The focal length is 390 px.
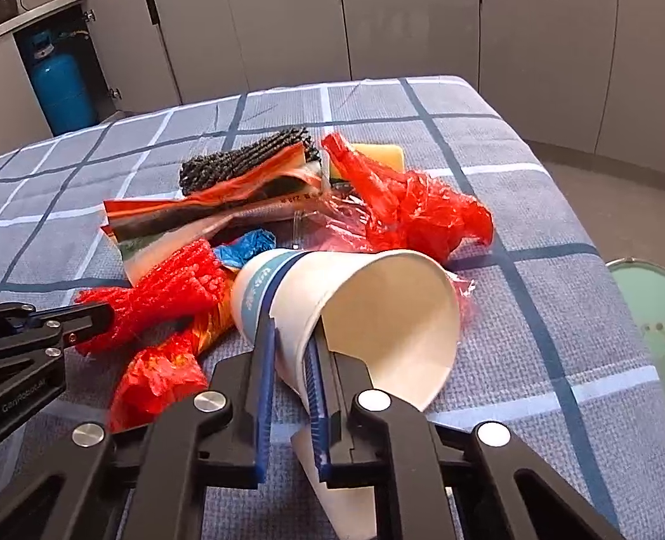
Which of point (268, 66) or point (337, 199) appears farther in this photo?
point (268, 66)

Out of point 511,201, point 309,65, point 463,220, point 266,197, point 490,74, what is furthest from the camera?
point 309,65

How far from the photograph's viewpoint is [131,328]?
198 millimetres

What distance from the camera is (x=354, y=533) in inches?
4.84

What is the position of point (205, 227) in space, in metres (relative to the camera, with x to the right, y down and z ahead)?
(-0.079, -0.026, 0.234)

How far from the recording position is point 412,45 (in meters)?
1.03

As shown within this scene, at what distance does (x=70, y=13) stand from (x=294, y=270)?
207.1 cm

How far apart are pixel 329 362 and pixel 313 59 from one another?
1303 mm

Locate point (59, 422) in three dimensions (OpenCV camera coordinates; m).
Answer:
(-0.156, 0.096, 0.177)

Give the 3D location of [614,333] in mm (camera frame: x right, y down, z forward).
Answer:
(172, 42, 190)

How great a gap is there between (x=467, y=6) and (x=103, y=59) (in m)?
1.65

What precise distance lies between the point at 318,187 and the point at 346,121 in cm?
17.9

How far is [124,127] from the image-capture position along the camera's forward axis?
1.511 ft

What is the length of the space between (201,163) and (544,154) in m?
1.20

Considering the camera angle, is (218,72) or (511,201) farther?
(218,72)

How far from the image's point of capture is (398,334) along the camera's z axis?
159 mm

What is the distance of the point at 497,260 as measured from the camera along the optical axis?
0.24m

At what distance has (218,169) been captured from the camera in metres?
0.28

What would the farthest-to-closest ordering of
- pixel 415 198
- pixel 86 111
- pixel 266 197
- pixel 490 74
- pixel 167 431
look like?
1. pixel 86 111
2. pixel 490 74
3. pixel 266 197
4. pixel 415 198
5. pixel 167 431

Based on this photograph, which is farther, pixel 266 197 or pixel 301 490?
pixel 266 197

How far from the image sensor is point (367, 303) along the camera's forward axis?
16.0 centimetres

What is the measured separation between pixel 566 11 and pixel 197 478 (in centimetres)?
121.5

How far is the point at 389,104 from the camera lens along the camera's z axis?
41.5 cm
